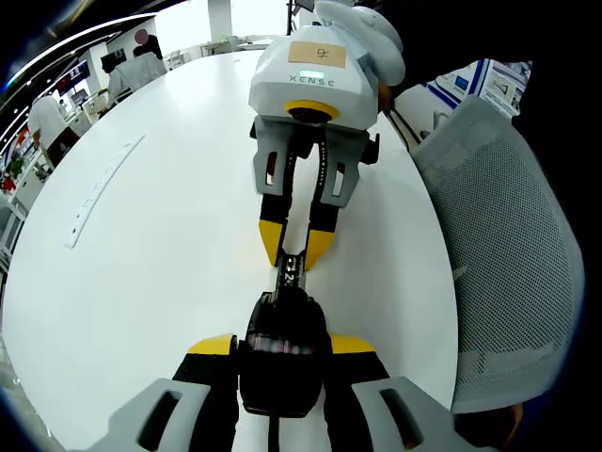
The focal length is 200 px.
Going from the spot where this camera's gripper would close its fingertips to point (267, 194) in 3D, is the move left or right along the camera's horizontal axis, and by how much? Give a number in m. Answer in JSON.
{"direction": "left", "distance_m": 0.023}

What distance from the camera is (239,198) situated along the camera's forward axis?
0.773 ft

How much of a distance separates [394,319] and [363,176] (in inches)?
7.68

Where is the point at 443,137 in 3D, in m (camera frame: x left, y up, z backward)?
(-0.272, 0.180, -0.242)

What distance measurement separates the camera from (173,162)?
275mm

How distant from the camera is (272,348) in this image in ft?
0.276

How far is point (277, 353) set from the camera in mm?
82

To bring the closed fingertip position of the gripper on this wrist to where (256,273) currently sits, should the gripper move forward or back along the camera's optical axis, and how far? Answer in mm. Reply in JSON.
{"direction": "forward", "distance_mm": 75}

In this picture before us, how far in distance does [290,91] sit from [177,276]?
0.638 feet

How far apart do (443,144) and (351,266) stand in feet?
0.951

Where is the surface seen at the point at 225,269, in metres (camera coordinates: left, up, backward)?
(0.065, -0.031, -0.191)

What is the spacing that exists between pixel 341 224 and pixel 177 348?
0.718ft

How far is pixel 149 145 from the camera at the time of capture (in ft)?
1.021

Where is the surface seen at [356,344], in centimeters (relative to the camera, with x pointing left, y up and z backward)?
(-3.5, -5.5, -9.1)

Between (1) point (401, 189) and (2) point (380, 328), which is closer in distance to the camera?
(2) point (380, 328)

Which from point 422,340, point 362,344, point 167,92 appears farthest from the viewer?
point 167,92

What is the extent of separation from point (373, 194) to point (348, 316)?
0.535 ft

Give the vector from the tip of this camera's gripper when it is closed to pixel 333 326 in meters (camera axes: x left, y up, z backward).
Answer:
(-0.036, -0.021, -0.052)

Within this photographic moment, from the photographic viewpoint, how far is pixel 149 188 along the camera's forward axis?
246 millimetres

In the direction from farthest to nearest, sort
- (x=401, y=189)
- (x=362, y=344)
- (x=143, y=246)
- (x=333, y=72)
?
1. (x=401, y=189)
2. (x=143, y=246)
3. (x=362, y=344)
4. (x=333, y=72)

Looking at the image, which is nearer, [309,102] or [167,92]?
[309,102]

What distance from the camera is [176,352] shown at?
14.6 centimetres

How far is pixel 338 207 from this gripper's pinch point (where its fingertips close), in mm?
99

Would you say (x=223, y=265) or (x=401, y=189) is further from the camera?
(x=401, y=189)

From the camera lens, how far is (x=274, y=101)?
82mm

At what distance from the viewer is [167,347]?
0.147m

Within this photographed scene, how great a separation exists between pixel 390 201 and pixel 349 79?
0.695 ft
